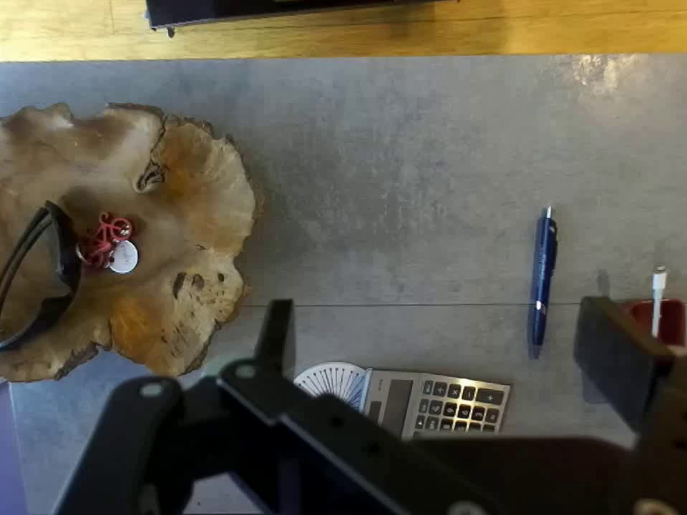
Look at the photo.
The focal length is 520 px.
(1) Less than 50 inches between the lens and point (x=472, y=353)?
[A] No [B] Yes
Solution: [B] Yes
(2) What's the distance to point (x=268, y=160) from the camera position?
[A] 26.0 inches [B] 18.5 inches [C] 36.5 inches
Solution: [B] 18.5 inches
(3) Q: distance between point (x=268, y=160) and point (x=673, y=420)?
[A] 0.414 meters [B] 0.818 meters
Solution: [A] 0.414 meters
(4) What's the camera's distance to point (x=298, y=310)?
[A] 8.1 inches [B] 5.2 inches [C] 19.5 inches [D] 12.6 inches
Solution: [C] 19.5 inches
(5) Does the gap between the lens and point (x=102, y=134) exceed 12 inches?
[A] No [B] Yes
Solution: [B] Yes
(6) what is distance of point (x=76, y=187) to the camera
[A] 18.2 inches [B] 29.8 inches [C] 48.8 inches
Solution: [A] 18.2 inches
